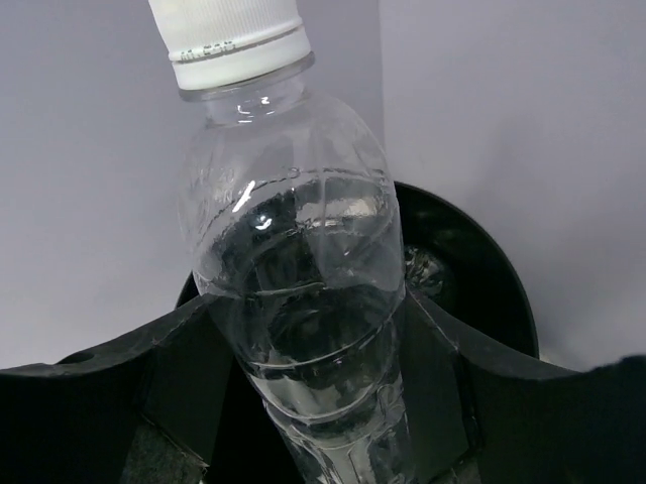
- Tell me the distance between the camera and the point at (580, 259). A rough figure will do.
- Around 301 mm.
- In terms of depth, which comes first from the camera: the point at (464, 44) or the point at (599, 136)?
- The point at (599, 136).
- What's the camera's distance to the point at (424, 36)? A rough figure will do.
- Around 296 mm.
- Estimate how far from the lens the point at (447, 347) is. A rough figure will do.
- Around 85 mm.
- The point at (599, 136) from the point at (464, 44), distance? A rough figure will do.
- Around 106 mm.
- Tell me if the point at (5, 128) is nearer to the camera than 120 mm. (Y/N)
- N.
